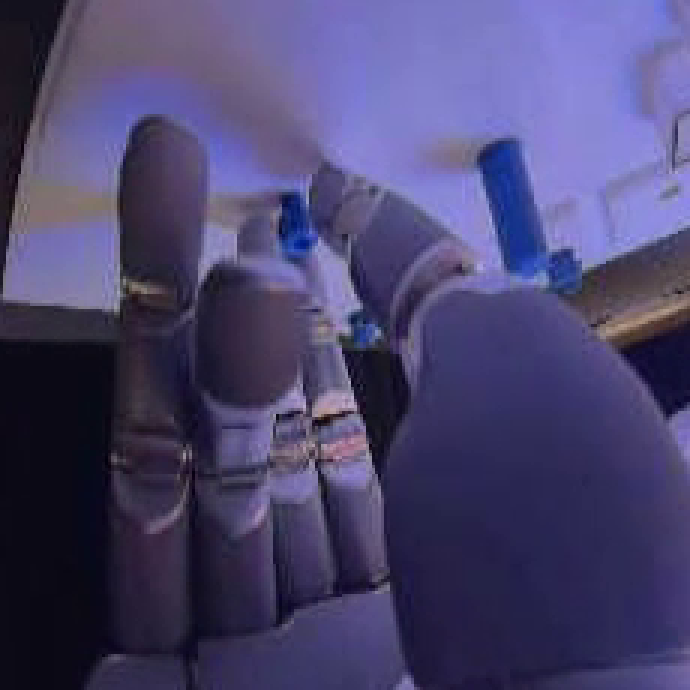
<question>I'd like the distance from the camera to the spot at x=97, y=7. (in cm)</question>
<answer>6.6 centimeters</answer>
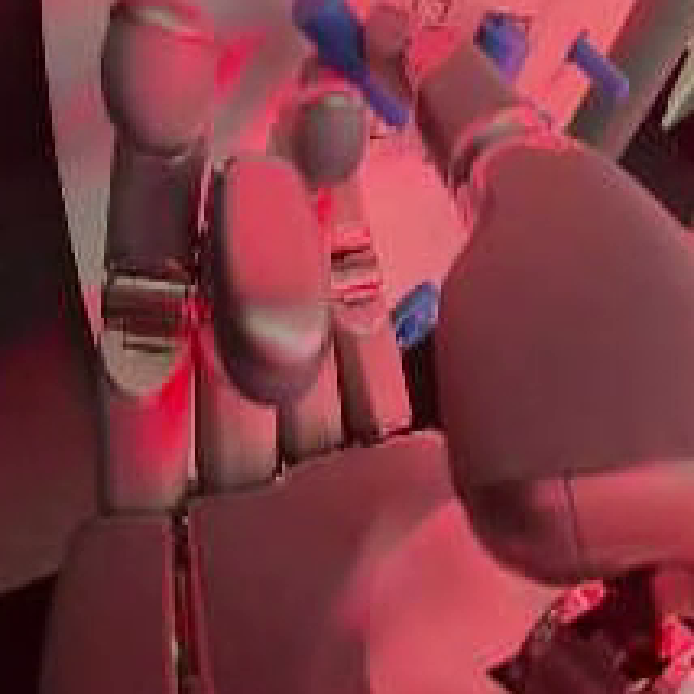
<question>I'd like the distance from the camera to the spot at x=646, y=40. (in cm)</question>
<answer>33.0 centimeters</answer>
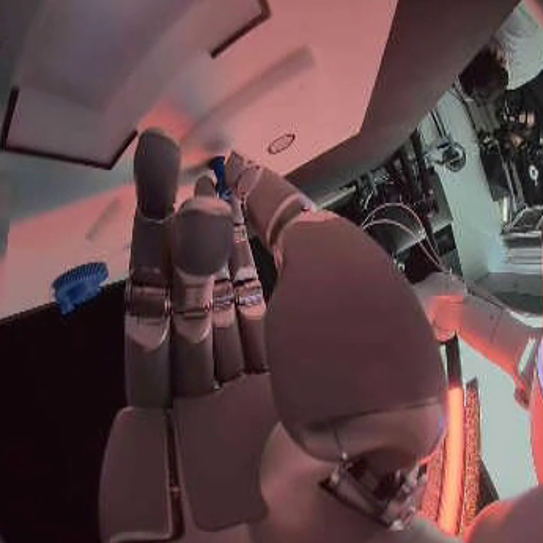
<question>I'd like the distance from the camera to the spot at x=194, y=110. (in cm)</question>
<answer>7.7 centimeters</answer>
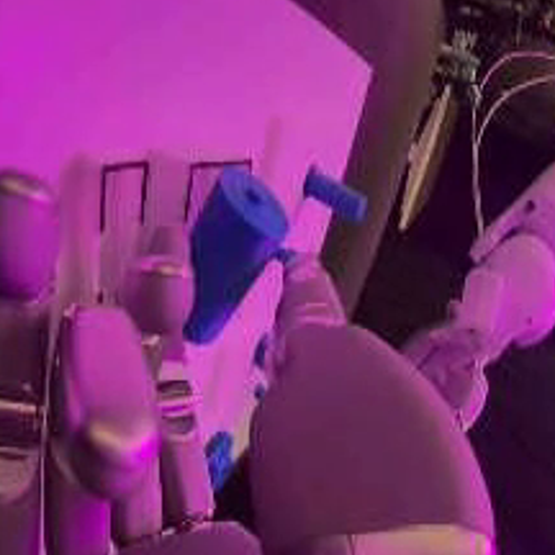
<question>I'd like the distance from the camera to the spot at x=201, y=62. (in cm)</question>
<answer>12.7 centimeters</answer>
